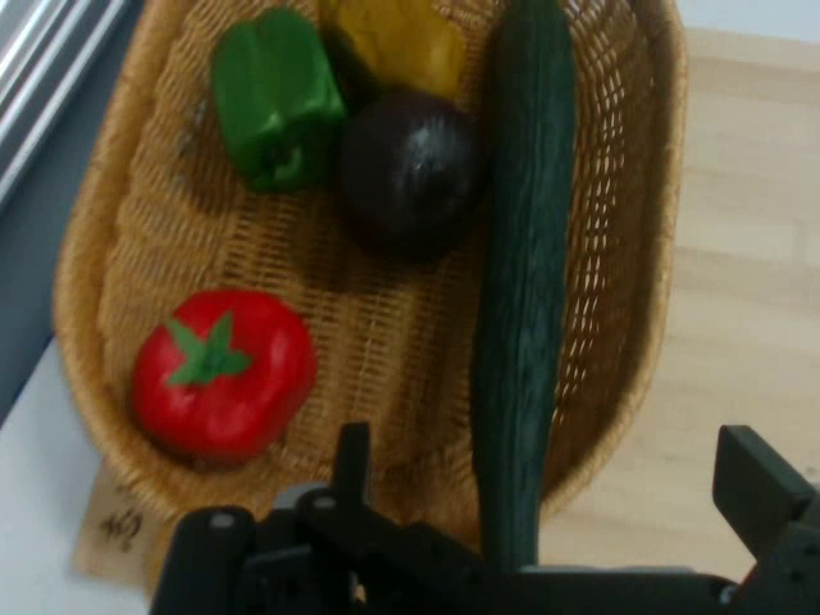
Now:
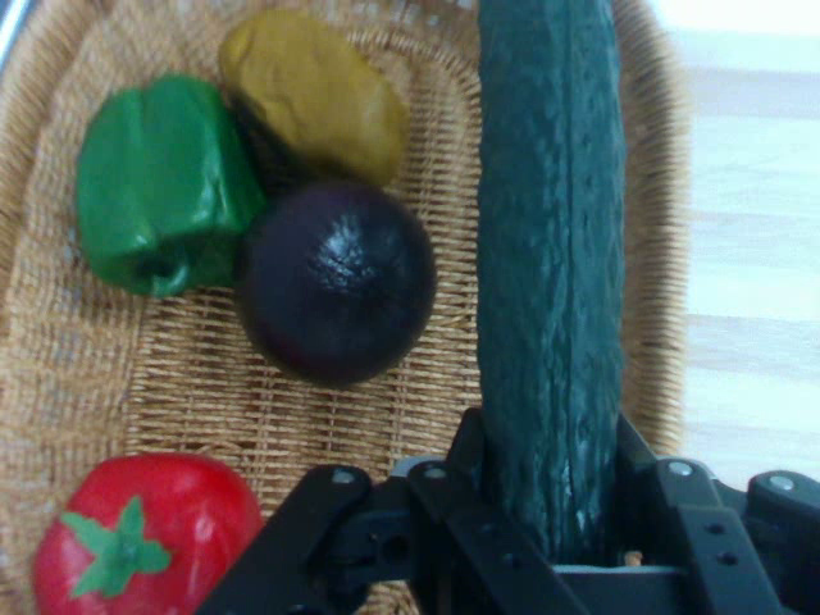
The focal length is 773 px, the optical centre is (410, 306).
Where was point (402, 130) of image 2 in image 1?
[460, 73]
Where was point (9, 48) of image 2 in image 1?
out of view
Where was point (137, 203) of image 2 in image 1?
[248, 96]
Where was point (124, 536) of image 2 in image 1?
[215, 342]
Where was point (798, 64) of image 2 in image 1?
[789, 62]
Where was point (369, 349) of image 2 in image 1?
[422, 223]
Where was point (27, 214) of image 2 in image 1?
[155, 102]
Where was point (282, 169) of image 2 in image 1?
[358, 98]
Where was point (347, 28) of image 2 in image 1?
out of view
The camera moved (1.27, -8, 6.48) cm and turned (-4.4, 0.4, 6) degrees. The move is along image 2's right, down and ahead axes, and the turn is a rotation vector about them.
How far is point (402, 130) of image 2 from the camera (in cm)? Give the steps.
Match in image 1: (460, 73)
Lens distortion: small
Corrected for the turn = (460, 73) rotated by (4.4, -0.4, -6) degrees = (427, 3)
Disparity in y = 3 - 130 = -127 px
Pixels from centre = 3 - 306 = -303 px
Depth = (focal length × move down - pixels from centre × move ahead) / disparity = (773 × (-8) - (-303) × 6.48) / (-127) = (-6184 - (-1963.44)) / (-127) = -4220.56 / (-127) = 33.2 cm
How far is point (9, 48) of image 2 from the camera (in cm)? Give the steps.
Match in image 1: out of view, so can't triangulate
Depth by eye ≈ 32.1 cm
